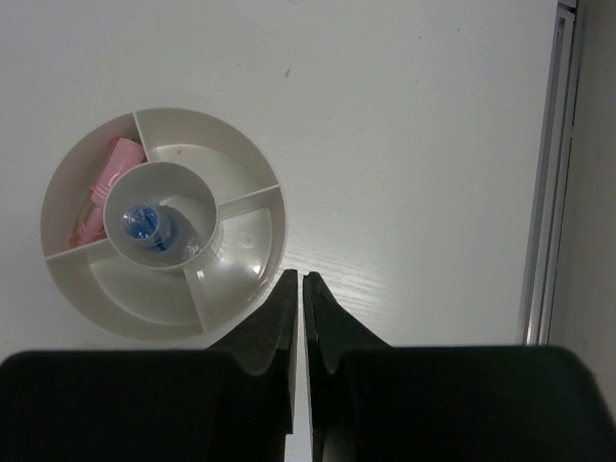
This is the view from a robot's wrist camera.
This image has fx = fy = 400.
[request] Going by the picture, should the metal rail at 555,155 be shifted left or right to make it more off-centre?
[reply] Right
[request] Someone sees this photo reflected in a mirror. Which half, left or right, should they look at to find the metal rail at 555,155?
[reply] Left
